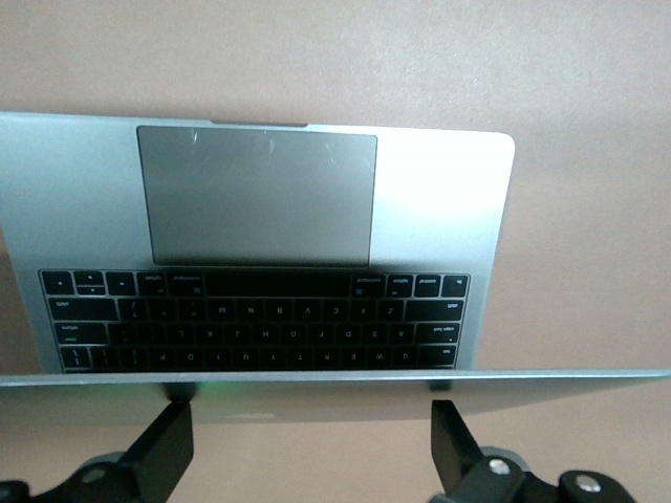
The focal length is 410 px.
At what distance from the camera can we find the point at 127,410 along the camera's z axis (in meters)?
0.16

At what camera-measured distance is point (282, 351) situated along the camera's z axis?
0.28 meters

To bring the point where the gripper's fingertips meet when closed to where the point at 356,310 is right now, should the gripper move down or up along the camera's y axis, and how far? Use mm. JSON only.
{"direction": "up", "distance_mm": 25}

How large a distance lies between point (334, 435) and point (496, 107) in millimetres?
262

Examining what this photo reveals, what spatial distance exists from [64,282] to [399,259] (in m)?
0.21

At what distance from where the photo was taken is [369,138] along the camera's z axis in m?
0.24

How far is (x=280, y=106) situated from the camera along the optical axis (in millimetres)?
231

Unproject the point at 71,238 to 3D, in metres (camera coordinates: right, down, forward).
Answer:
(-0.161, -0.011, 0.243)

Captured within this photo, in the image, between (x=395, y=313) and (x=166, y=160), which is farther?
(x=395, y=313)

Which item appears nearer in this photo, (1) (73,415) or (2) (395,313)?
(1) (73,415)

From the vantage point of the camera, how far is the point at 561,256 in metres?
0.28

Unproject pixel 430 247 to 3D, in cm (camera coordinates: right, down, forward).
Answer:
(5.9, -0.5, 26.4)

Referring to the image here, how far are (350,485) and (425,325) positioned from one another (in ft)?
0.54

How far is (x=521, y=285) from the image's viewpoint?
0.28 metres

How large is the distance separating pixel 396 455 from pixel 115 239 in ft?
0.88

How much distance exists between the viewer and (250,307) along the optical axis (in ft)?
0.88

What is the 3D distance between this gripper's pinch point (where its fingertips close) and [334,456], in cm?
19.1

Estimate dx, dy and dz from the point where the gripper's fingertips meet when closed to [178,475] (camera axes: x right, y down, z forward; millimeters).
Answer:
(-45, 13, -26)

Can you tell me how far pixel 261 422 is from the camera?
0.31 meters

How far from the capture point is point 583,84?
23.9cm

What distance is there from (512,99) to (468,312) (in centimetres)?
14.0

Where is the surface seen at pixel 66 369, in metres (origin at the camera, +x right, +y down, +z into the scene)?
(-0.186, 0.078, 0.275)

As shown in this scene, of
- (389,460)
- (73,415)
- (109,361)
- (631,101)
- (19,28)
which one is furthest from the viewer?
(389,460)

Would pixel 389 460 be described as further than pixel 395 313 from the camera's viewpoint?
Yes

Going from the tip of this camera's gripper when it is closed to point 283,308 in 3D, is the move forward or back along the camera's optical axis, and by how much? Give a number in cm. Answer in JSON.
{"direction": "forward", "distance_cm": 10.6}

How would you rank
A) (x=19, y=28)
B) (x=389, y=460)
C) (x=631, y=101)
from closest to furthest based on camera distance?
(x=19, y=28)
(x=631, y=101)
(x=389, y=460)

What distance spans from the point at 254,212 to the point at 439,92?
0.426ft
